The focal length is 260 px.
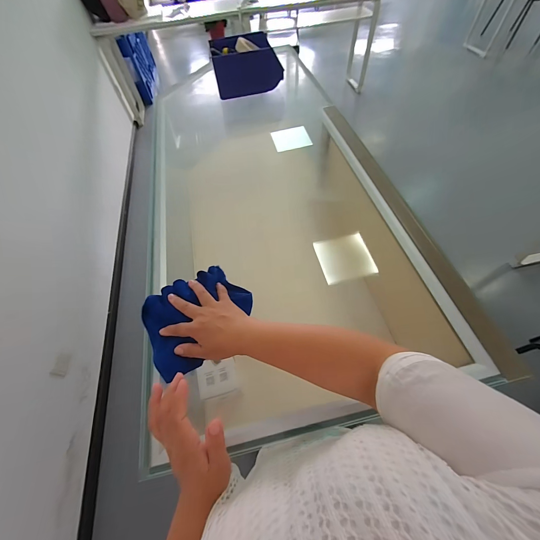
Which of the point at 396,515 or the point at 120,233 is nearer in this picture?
the point at 396,515

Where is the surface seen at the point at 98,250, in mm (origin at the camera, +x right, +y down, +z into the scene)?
(-1050, -121, 1598)

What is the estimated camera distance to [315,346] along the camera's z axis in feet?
1.12

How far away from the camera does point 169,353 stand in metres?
0.41

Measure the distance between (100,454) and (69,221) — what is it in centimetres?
116.2

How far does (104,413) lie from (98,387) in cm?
13.6

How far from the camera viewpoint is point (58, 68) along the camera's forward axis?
1444mm

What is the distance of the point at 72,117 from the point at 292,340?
1888 millimetres

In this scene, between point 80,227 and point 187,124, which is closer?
point 187,124

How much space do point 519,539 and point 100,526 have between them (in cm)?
166.3

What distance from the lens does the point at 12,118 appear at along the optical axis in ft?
3.52

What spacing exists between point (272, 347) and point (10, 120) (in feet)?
4.78

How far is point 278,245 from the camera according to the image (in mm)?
955

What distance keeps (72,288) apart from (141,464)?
1.24 metres

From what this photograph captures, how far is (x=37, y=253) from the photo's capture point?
110.0 cm

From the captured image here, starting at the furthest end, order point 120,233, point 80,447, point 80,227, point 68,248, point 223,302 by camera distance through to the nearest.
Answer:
point 120,233 > point 80,227 > point 68,248 > point 80,447 > point 223,302

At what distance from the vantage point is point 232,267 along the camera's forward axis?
905 millimetres

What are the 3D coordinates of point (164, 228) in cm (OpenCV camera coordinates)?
(-23.6, -9.4, 58.6)

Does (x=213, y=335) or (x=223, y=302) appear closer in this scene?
(x=213, y=335)

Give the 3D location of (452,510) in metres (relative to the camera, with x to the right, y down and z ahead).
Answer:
(0.111, 0.146, 0.158)

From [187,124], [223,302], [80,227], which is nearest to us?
[223,302]

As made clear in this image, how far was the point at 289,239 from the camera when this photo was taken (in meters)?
0.96

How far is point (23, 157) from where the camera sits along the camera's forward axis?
3.624 feet
